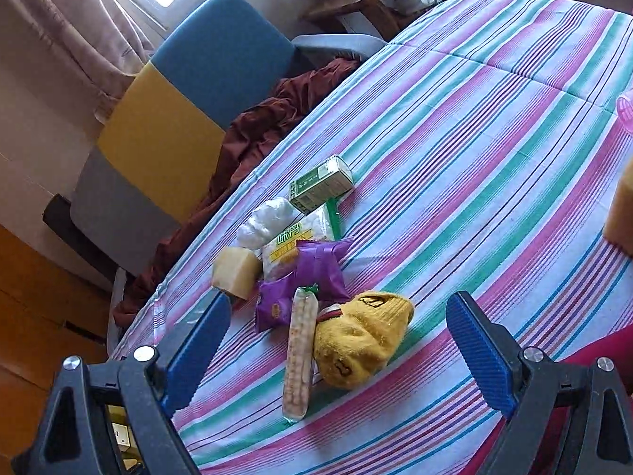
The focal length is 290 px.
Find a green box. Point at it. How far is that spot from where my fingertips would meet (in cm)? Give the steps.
Where the fingertips would meet: pixel (339, 291), depth ≈ 12.9 cm
Green box: pixel (322, 184), depth ≈ 31.3 cm
Ahead = object depth - fingertip depth = 31.3 - 12.9 = 18.4 cm
Right of the fingertips ≈ -1.7 cm
Down from the fingertips ≈ -6.7 cm
Straight-line distance = sqrt(ahead^2 + right^2 + down^2) = sqrt(18.4^2 + (-1.7)^2 + (-6.7)^2) = 19.7 cm
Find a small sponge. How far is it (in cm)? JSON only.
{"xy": [236, 273], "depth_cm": 31.2}
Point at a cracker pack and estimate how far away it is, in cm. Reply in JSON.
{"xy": [299, 353], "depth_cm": 18.3}
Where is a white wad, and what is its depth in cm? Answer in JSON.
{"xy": [266, 222], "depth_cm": 33.7}
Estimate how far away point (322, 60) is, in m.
0.777
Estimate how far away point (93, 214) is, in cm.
86.3
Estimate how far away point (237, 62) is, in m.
0.823
